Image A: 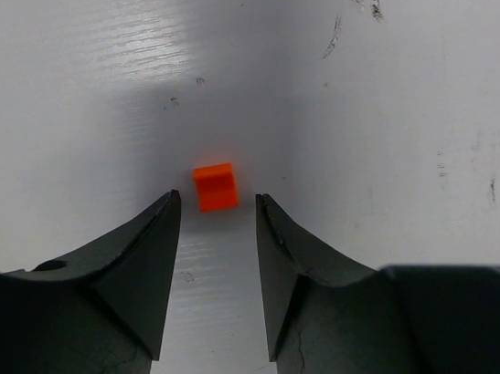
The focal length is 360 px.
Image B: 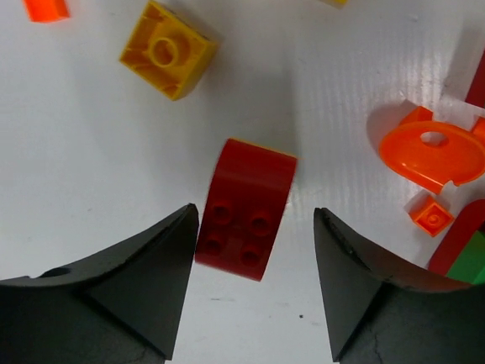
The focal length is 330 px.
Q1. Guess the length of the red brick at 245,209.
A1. 55 mm.

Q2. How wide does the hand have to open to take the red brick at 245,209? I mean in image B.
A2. I'd say 31 mm.

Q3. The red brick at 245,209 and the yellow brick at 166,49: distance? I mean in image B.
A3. It comes to 86 mm.

